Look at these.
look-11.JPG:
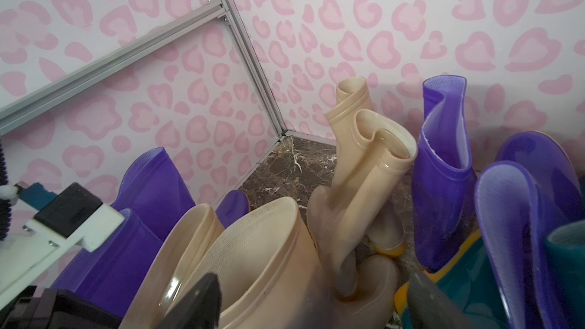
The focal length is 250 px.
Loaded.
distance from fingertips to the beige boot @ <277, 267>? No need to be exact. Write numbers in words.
Fourteen centimetres
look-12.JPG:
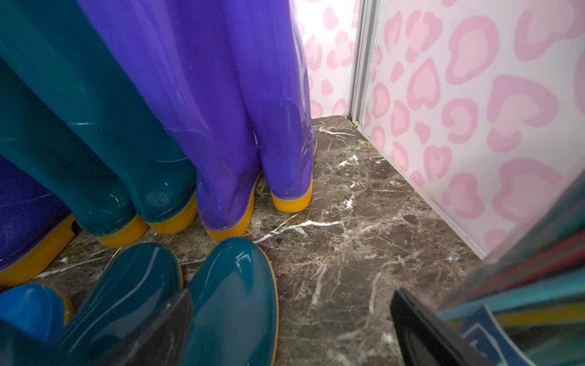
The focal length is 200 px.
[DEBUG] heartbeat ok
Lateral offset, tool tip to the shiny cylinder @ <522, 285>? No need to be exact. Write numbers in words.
Right: twelve centimetres
